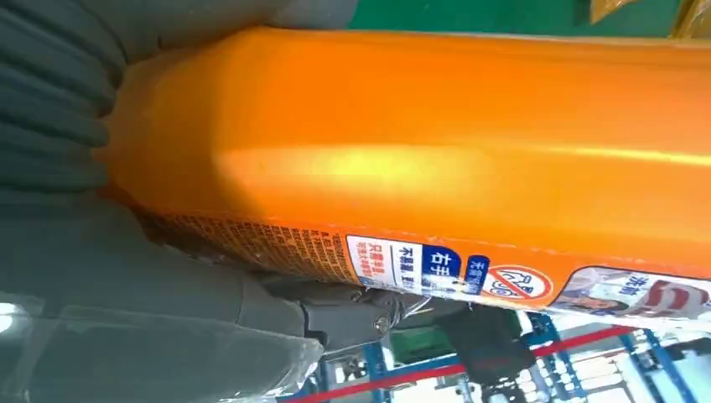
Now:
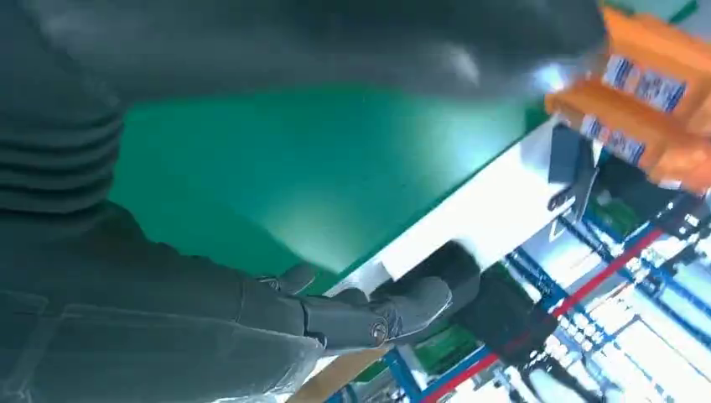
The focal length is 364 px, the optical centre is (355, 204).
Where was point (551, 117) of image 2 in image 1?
hidden
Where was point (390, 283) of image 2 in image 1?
hidden
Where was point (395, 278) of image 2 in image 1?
hidden
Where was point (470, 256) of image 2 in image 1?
hidden
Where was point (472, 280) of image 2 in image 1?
hidden
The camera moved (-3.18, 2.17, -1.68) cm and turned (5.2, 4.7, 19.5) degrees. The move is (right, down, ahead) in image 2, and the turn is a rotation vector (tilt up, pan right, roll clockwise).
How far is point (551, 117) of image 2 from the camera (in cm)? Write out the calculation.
Same point in image 1: hidden, so can't triangulate
Depth by eye ≈ 73.1 cm
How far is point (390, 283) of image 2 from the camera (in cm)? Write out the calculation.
Same point in image 1: hidden, so can't triangulate
Depth by eye ≈ 90.7 cm
